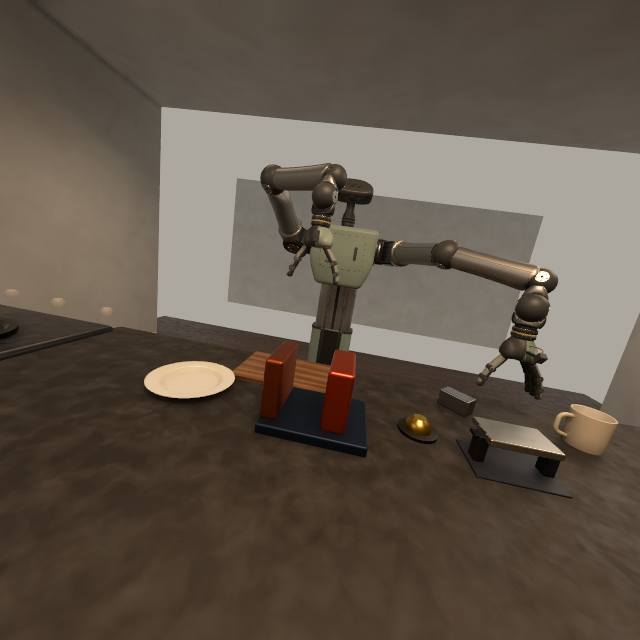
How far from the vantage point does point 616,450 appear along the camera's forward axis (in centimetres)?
72.3

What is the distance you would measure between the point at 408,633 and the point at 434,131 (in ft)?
11.036

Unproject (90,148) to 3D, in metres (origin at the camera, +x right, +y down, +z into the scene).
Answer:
(-1.978, -1.478, 2.328)

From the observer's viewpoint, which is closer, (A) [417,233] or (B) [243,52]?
(B) [243,52]

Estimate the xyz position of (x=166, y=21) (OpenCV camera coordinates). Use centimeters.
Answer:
(-102.1, -198.5, 179.6)

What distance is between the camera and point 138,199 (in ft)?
9.518

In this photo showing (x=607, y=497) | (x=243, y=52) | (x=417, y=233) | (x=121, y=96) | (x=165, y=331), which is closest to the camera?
(x=607, y=497)

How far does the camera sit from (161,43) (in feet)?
6.588

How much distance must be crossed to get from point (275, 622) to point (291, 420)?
329mm

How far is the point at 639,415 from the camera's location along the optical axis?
256.9cm

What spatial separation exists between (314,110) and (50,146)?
7.137 ft

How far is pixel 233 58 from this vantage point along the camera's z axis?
6.727 ft

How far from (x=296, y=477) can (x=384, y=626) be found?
219mm

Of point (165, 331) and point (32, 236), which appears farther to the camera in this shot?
point (165, 331)

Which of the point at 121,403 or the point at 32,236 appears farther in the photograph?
the point at 32,236

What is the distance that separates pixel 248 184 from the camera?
6004mm

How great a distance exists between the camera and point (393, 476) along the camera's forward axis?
51.0 centimetres

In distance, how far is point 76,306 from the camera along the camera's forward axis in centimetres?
244.6

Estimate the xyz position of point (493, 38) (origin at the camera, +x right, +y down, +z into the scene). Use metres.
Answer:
(1.001, -1.623, 1.558)

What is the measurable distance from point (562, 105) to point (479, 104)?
0.569 m

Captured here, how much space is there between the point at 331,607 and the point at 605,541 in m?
0.474

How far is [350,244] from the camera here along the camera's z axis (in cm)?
122.0

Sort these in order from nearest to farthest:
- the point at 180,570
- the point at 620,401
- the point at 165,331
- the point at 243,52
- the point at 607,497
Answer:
the point at 180,570 → the point at 607,497 → the point at 243,52 → the point at 620,401 → the point at 165,331
